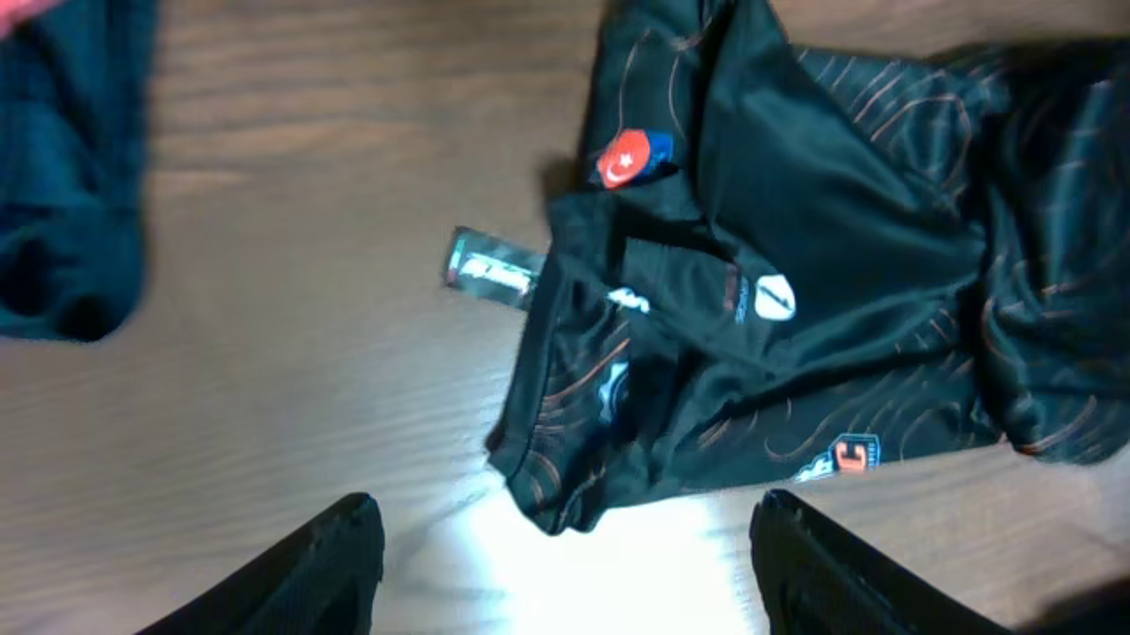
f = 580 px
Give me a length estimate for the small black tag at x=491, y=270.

4.6cm

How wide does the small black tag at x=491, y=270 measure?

3.0cm

